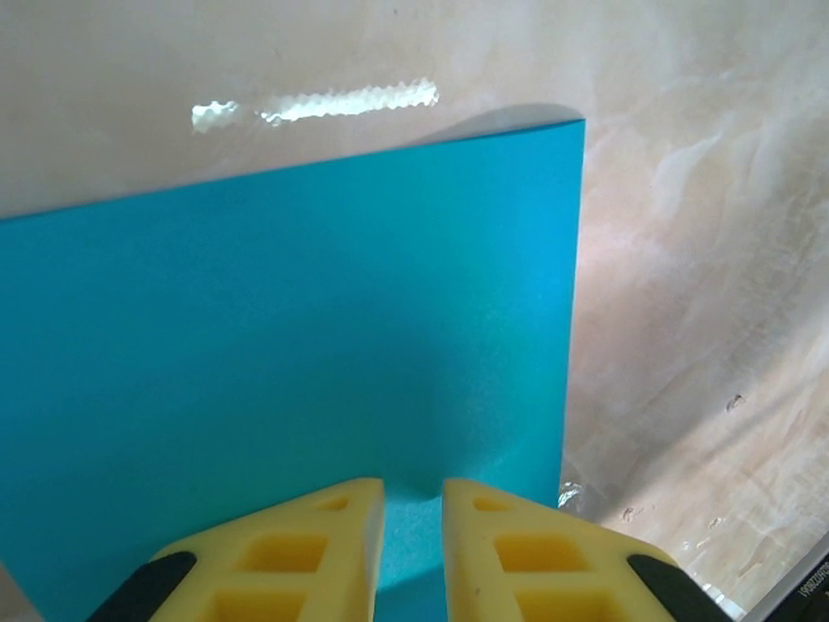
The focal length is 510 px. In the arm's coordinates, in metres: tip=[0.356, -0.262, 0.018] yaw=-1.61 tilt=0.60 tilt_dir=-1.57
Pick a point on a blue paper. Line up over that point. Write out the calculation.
Blue paper: pixel (228, 349)
Going straight down, the gripper lands at: (404, 494)
Error right in the picture ≈ -0.028 m
Error up in the picture ≈ 0.039 m
Picture right, in the arm's axes = (cos(yaw), sin(yaw)) = (cos(-1.61), sin(-1.61)) = (-0.039, -0.999)
Picture up, in the arm's axes = (-sin(yaw), cos(yaw)) = (0.999, -0.039)
Move = error right · picture right + error up · picture up = -0.028 · (-0.039, -0.999) + 0.039 · (0.999, -0.039) = (0.040, 0.026) m
New position = tip + move = (0.356, -0.262) + (0.040, 0.026) = (0.396, -0.236) m
Length of the move = √(0.040² + 0.026²) = 0.048 m
Lined up already (within 0.02 m)? 0.048 ≥ 0.02, so no
